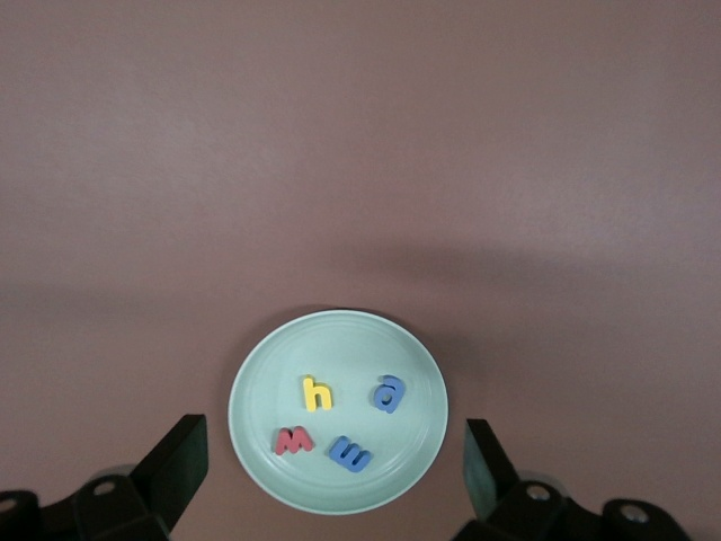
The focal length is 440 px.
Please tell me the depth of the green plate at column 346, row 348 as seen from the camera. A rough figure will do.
41cm

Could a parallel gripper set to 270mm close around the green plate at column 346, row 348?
yes

